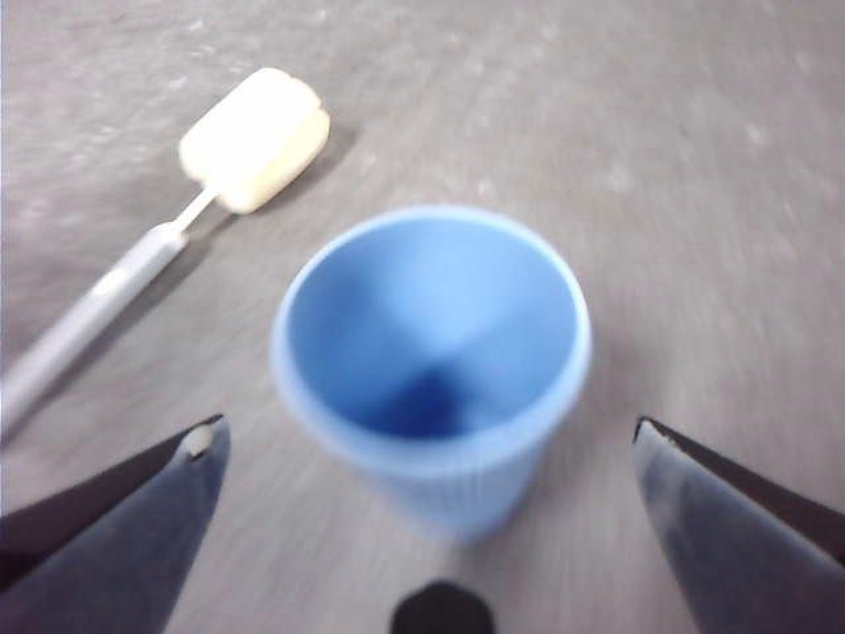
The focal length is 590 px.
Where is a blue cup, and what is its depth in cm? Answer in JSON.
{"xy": [429, 353], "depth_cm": 21.7}
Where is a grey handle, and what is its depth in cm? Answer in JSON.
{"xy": [153, 251], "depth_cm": 30.0}
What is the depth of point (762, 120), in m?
0.345
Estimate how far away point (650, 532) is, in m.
0.218
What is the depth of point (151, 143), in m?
0.387
